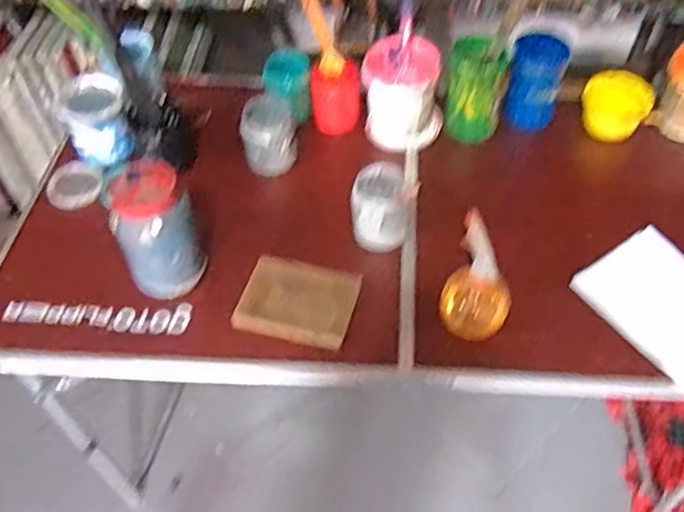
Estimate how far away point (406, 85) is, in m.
1.05
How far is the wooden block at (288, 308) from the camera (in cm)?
88.6
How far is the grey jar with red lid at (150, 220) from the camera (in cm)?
87.6
